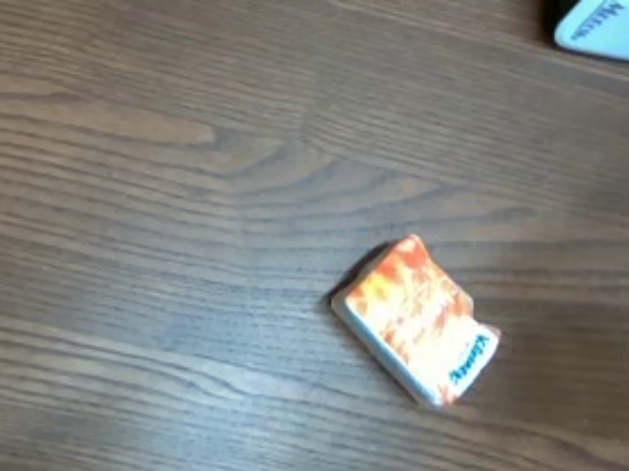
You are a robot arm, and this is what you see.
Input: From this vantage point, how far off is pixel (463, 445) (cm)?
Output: The camera is 40.1 cm from pixel (463, 445).
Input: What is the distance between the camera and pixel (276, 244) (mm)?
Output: About 392 mm.
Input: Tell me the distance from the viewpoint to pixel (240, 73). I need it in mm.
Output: Close to 406 mm.
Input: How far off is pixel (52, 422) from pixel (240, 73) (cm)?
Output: They're about 21.0 cm apart.
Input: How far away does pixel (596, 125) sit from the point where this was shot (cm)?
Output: Roughly 46.7 cm.
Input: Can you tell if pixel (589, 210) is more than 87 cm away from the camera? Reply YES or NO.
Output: NO
